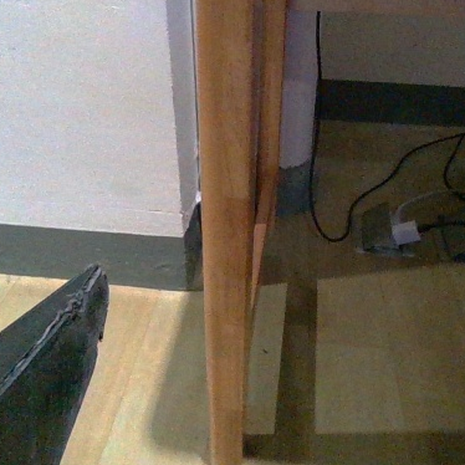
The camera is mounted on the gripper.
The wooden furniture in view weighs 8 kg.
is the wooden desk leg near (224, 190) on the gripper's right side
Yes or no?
no

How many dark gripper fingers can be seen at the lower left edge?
There is one dark gripper finger at the lower left.

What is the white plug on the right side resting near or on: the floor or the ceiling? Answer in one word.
Floor

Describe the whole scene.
A wooden piece of furniture with upright legs stands beside a pale wall that has a dark grey band along its bottom. The floor is light brown with shadows across it, and black cables run down and along the floor on the right. A dark gripper finger reaches in from the lower left.

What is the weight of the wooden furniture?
8 kg

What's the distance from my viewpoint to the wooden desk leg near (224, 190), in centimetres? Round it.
36

